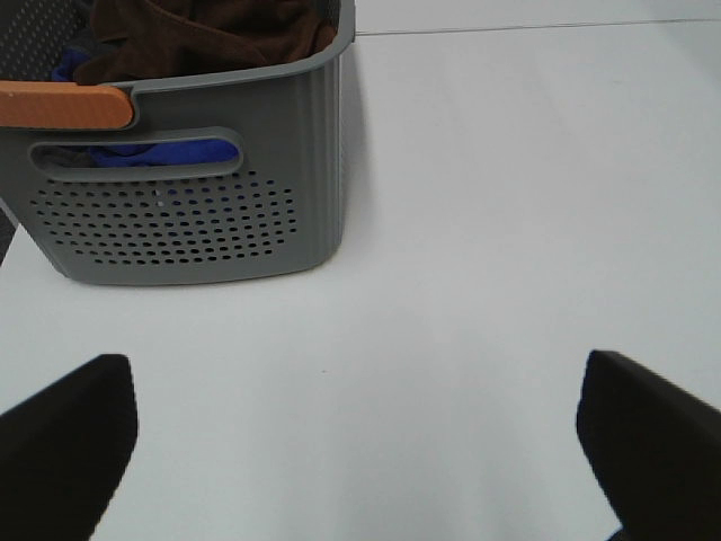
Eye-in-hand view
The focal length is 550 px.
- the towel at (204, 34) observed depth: 42.8 cm
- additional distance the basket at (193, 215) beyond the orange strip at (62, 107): 8.4 cm
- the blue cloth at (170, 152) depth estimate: 33.8 cm
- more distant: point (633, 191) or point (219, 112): point (633, 191)
